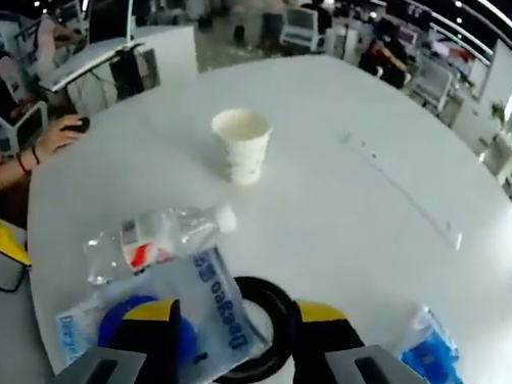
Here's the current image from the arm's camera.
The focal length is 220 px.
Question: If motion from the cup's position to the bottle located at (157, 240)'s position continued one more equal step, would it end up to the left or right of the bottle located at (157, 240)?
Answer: left

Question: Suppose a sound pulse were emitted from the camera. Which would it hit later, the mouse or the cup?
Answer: the mouse

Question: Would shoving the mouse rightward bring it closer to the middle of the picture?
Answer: yes

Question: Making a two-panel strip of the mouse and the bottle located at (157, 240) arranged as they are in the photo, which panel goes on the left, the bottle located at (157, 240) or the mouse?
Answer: the mouse

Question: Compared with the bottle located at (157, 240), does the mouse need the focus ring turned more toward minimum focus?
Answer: no

